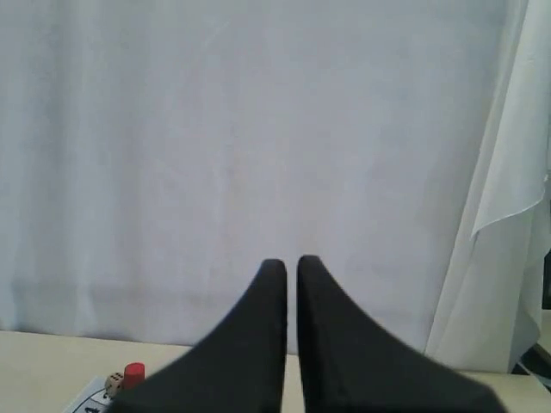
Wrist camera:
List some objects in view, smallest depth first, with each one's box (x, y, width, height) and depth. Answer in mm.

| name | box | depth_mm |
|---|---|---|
| red cylinder | [122, 362, 23, 27] | 724 |
| white curtain | [0, 0, 551, 371] | 836 |

